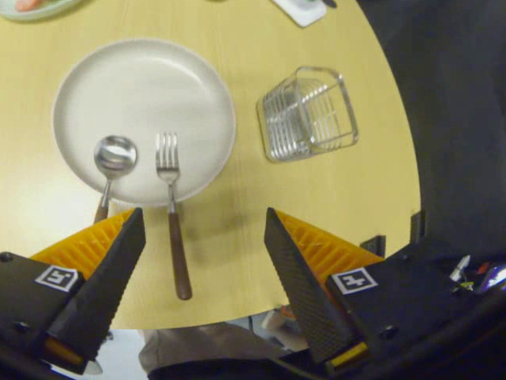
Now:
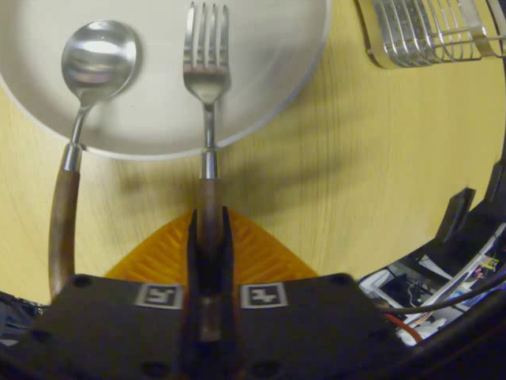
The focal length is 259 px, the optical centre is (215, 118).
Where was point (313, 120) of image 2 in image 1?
[228, 191]
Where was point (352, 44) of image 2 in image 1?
[254, 148]
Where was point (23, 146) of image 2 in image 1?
[58, 197]
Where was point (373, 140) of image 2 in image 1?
[270, 202]
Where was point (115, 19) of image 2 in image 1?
[123, 134]
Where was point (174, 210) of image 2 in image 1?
[149, 240]
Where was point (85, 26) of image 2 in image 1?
[109, 137]
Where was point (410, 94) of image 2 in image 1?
[299, 173]
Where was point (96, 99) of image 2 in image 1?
[114, 176]
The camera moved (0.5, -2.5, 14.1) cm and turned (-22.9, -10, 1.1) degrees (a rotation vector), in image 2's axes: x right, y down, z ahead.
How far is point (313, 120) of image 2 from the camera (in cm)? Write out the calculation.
In image 1: (228, 191)
Lens distortion: too large to triangulate
Depth ≈ 16.3 cm
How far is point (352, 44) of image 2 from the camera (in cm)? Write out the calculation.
In image 1: (254, 148)
Lens distortion: too large to triangulate
Depth ≈ 16.6 cm
